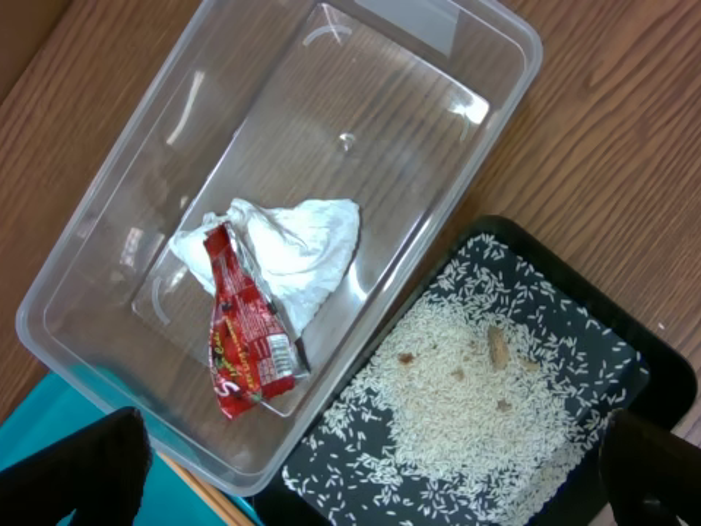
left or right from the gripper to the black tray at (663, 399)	Right
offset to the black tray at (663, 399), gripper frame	199 millimetres to the right, 149 millimetres down, 184 millimetres forward
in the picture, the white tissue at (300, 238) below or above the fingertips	Above
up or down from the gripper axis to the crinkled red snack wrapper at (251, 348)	Down
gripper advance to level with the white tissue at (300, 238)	251 millimetres
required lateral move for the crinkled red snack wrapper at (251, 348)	Left
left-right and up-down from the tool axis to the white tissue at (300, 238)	55 millimetres to the left, 58 millimetres down
